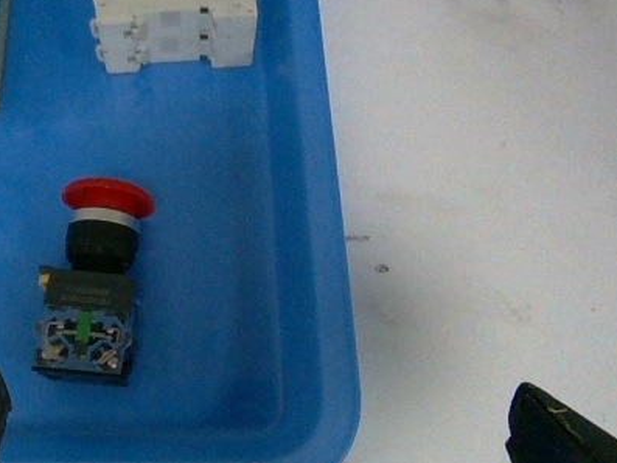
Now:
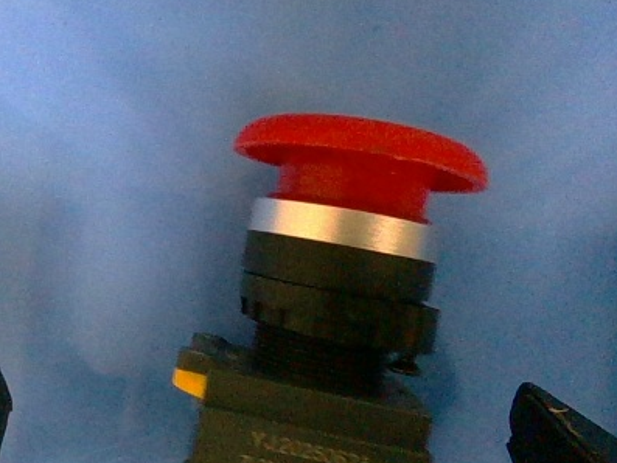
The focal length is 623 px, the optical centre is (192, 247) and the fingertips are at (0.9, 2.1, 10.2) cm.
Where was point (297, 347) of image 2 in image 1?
[85, 261]
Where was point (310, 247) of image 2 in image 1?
[88, 222]
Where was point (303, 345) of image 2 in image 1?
[88, 260]
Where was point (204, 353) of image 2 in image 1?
[48, 268]
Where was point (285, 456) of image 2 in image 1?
[78, 293]
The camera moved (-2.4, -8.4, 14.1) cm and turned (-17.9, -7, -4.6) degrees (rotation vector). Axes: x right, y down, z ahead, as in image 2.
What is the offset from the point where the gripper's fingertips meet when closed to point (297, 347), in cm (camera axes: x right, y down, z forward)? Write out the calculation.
Match in image 1: (85, 261)
Lens distortion: small
With the camera's turn undone = (85, 261) rotated by (17.9, 7, 4.6) degrees = (167, 56)
Parallax in y = 56 − 347 = -291 px
Pixels from centre = 56 − 247 = -191 px
Depth = (focal length × move down − pixels from centre × move ahead) ÷ parallax = (623 × (-8.4) − (-191) × 14.1) ÷ (-291) = (-5233.2 − (-2693.1)) ÷ (-291) = -2540.1 ÷ (-291) = 8.7 cm
Right of the camera = (x − centre x) × depth ÷ focal length = (297 − 192) × 8.7 ÷ 623 = 1.5 cm
Down from the camera = (y − centre y) × depth ÷ focal length = (347 − 247) × 8.7 ÷ 623 = 1.4 cm
Offset = (right, down, depth) − fingertips = (1.5, 1.4, 8.7) − (0.9, 2.1, 10.2) = (0.6, -0.7, -1.5) cm
Is that point where the fingertips would close? maybe
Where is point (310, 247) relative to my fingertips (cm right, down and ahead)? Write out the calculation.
Match in image 1: (88, 222)
Lens distortion: small
With the camera's turn undone = (88, 222) rotated by (17.9, 7, 4.6) degrees = (172, 14)
Parallax in y = 14 − 247 = -233 px
Pixels from centre = 14 − 247 = -233 px
Depth = (focal length × move down − pixels from centre × move ahead) ÷ parallax = (623 × (-8.4) − (-233) × 14.1) ÷ (-233) = (-5233.2 − (-3285.3)) ÷ (-233) = -1947.9 ÷ (-233) = 8.4 cm
Right of the camera = (x − centre x) × depth ÷ focal length = (310 − 192) × 8.4 ÷ 623 = 1.6 cm
Down from the camera = (y − centre y) × depth ÷ focal length = (247 − 247) × 8.4 ÷ 623 = 0.0 cm
Offset = (right, down, depth) − fingertips = (1.6, 0.0, 8.4) − (0.9, 2.1, 10.2) = (0.7, -2.1, -1.8) cm
Is that point where the fingertips would close? no
